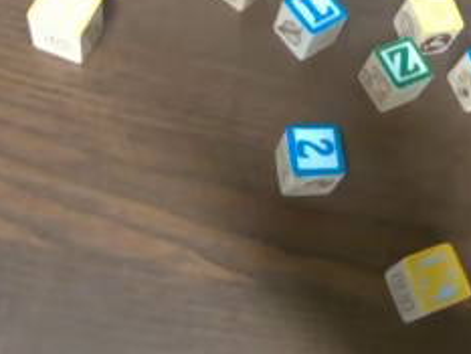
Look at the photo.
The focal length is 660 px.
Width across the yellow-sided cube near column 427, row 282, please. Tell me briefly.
In reality, the yellow-sided cube near column 427, row 282 is 0.040 m wide.

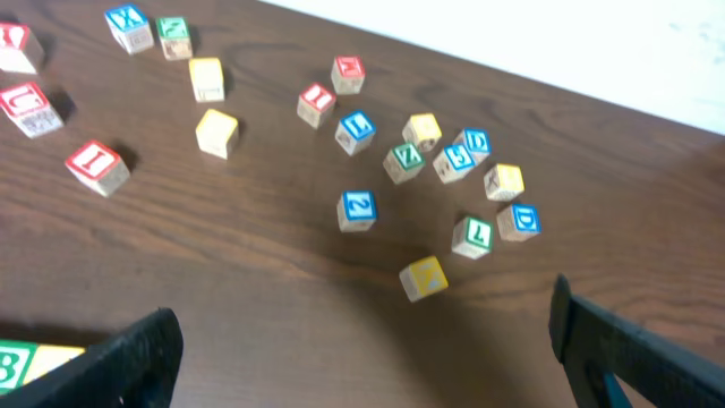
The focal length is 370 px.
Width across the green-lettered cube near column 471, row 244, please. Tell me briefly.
In reality, the green-lettered cube near column 471, row 244 is 0.041 m wide.

